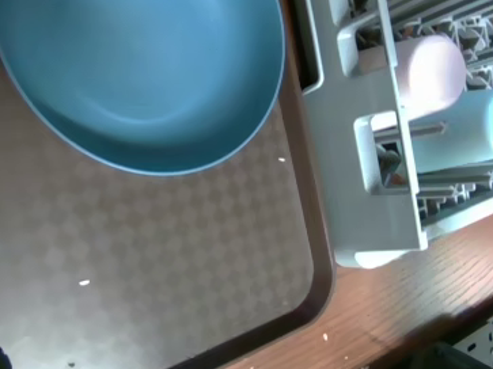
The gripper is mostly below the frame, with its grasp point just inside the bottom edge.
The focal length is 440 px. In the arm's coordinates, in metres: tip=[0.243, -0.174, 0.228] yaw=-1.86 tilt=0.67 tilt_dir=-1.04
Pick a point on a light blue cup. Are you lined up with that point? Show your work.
Light blue cup: pixel (485, 121)
Going straight down, the gripper lands at: (45, 264)
Error right in the picture ≈ 0.316 m
Error up in the picture ≈ 0.113 m
Picture right, in the arm's axes = (cos(yaw), sin(yaw)) = (cos(-1.86), sin(-1.86)) = (-0.285, -0.958)
Picture up, in the arm's axes = (-sin(yaw), cos(yaw)) = (0.958, -0.285)
Move = error right · picture right + error up · picture up = 0.316 · (-0.285, -0.958) + 0.113 · (0.958, -0.285) = (0.018, -0.335) m
Target = tip + move = (0.243, -0.174) + (0.018, -0.335) = (0.261, -0.509) m
Distance to move = √(0.018² + (-0.335)²) = 0.335 m
Lined up (within 0.02 m)? 0.335 ≥ 0.02, so no
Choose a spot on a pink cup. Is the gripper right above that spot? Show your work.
Pink cup: pixel (429, 68)
Going straight down, the gripper lands at: (45, 264)
Error right in the picture ≈ 0.253 m
Error up in the picture ≈ 0.146 m
Picture right, in the arm's axes = (cos(yaw), sin(yaw)) = (cos(-1.86), sin(-1.86)) = (-0.285, -0.958)
Picture up, in the arm's axes = (-sin(yaw), cos(yaw)) = (0.958, -0.285)
Move = error right · picture right + error up · picture up = 0.253 · (-0.285, -0.958) + 0.146 · (0.958, -0.285) = (0.068, -0.284) m
Target = tip + move = (0.243, -0.174) + (0.068, -0.284) = (0.311, -0.458) m
Distance to move = √(0.068² + (-0.284)²) = 0.292 m
Lined up (within 0.02 m)? 0.292 ≥ 0.02, so no
